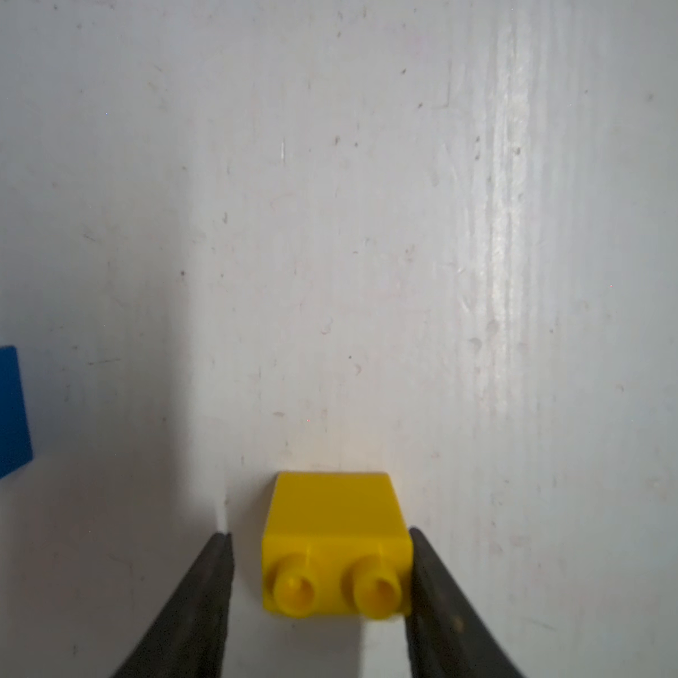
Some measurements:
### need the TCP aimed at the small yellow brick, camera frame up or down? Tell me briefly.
Needs to go up.

